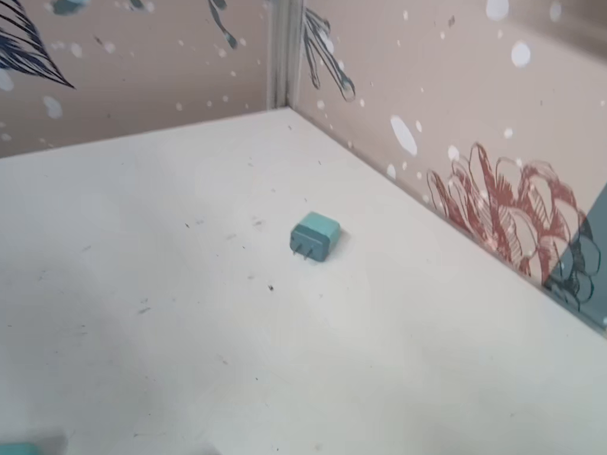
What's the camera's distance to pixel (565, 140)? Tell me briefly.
From the lens, pixel (565, 140) is about 41.4 centimeters away.
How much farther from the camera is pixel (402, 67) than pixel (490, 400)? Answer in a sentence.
Seen from the camera, pixel (402, 67) lies further off than pixel (490, 400) by about 25.0 centimeters.
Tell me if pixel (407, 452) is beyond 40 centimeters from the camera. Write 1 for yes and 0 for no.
0
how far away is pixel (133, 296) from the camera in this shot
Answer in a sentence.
From the look of it, pixel (133, 296) is 39.1 centimeters from the camera.
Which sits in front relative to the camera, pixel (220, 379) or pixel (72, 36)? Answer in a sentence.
Comparing pixel (220, 379) with pixel (72, 36), the nearer to the camera is pixel (220, 379).
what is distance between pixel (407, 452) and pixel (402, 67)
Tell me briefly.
The straight-line distance between pixel (407, 452) and pixel (402, 67) is 47.6 centimeters.
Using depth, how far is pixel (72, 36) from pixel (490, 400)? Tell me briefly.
The distance of pixel (72, 36) from pixel (490, 400) is about 63.1 centimeters.
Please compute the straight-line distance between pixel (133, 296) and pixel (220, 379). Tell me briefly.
The distance from pixel (133, 296) to pixel (220, 379) is 11.7 centimeters.
